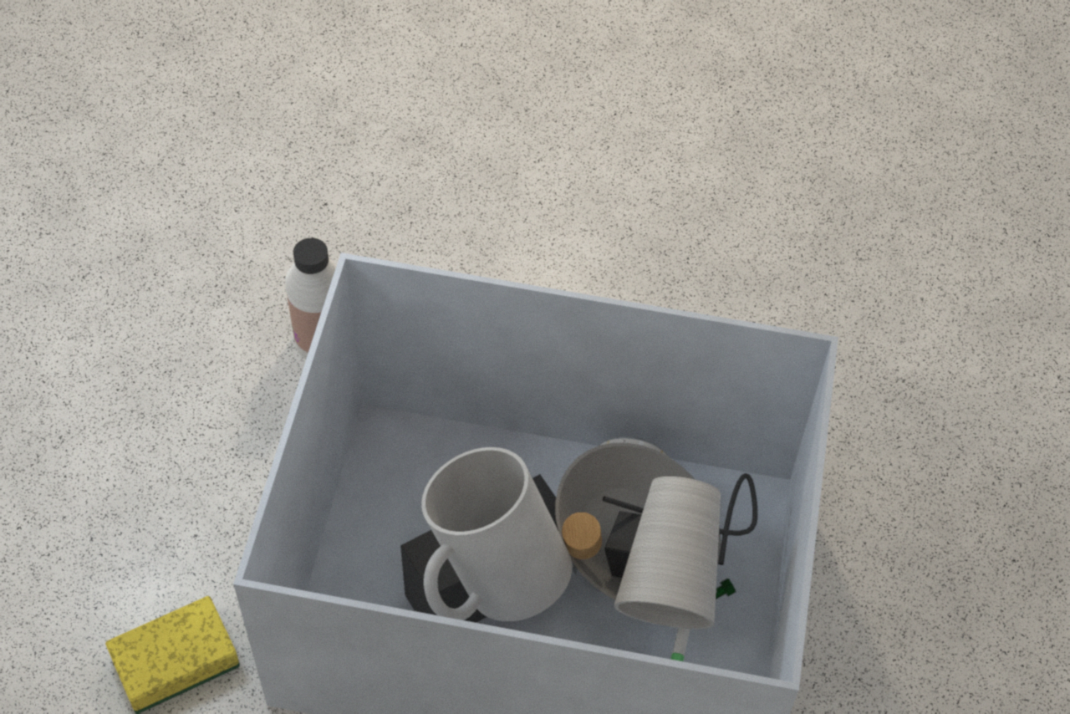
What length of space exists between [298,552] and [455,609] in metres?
0.17

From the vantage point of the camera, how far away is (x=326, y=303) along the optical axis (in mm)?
1329

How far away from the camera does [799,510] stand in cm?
134.3

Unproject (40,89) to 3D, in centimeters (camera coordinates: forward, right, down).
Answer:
(174.1, -50.9, -27.5)

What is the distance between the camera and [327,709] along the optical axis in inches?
53.35

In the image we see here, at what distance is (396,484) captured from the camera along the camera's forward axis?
148.8 centimetres

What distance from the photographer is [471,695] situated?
4.180 feet

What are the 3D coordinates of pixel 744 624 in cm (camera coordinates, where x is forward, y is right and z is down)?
(142.1, 17.6, 22.4)

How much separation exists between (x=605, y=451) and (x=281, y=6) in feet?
2.31

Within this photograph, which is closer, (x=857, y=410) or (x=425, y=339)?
(x=425, y=339)

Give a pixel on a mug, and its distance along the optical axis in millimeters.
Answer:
(501, 552), 1238 millimeters

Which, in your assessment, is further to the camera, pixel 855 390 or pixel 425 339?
pixel 855 390

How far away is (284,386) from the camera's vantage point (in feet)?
5.07

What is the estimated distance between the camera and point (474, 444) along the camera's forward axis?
59.57 inches

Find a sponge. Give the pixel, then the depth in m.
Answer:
(172, 654), 1.366 m

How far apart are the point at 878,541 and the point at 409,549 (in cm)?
41.7

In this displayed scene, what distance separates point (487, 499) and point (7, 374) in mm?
510

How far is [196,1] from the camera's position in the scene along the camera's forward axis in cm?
181.8

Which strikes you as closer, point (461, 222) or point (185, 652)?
point (185, 652)
